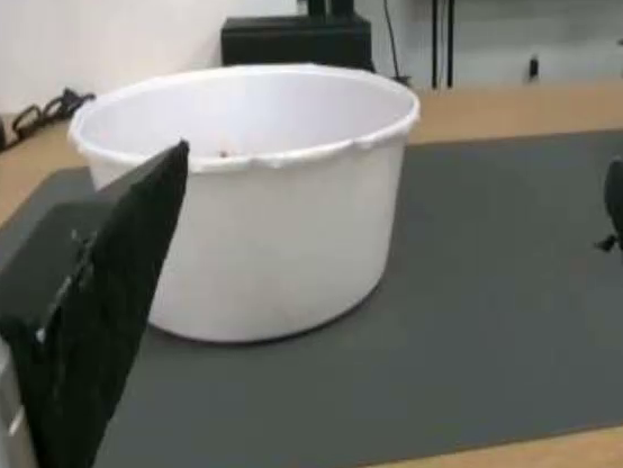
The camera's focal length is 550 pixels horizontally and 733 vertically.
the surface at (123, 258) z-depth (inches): 3.9
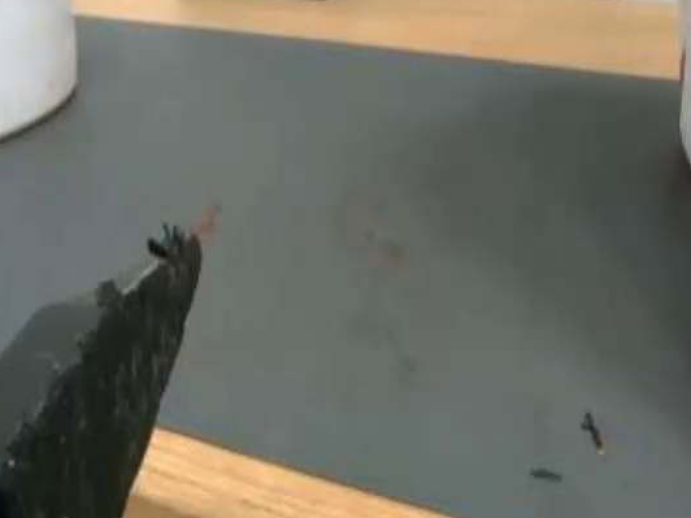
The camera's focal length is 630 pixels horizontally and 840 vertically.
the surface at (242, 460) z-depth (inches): 9.4
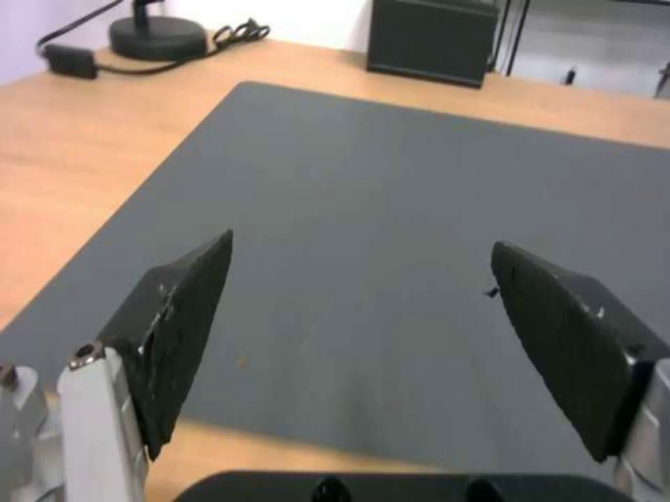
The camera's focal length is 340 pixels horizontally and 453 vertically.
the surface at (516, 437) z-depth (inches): 6.2
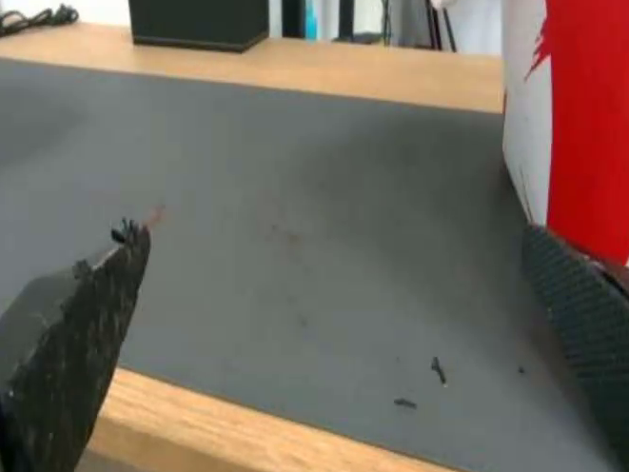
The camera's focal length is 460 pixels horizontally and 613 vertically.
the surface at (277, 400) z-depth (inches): 8.9
